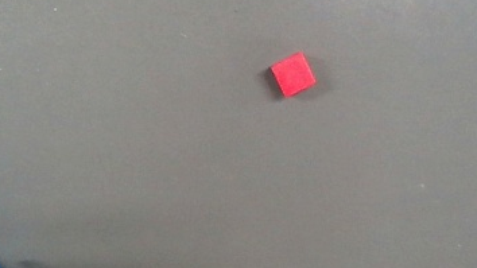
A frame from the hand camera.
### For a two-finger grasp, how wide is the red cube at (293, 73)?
1.4 inches.

